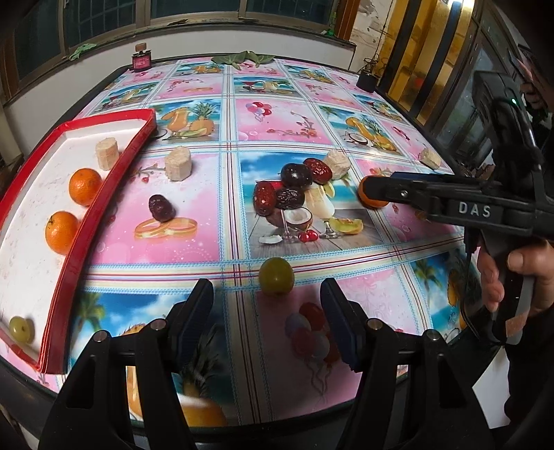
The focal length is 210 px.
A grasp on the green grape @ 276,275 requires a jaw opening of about 22 millimeters.
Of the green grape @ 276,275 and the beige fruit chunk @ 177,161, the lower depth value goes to the green grape.
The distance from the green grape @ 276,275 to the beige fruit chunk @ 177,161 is 128 millimeters.
